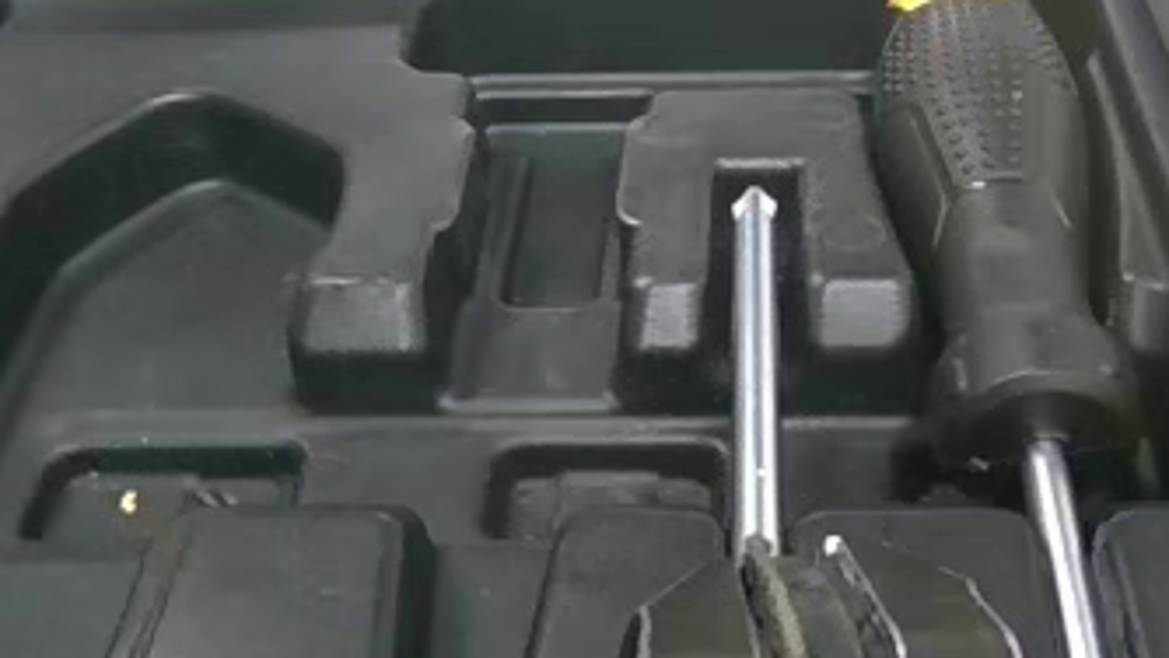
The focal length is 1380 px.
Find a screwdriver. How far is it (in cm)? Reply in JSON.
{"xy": [981, 124], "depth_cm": 15.6}
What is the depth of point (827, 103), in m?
0.17
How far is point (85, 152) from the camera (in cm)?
16.8
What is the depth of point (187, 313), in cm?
16.0
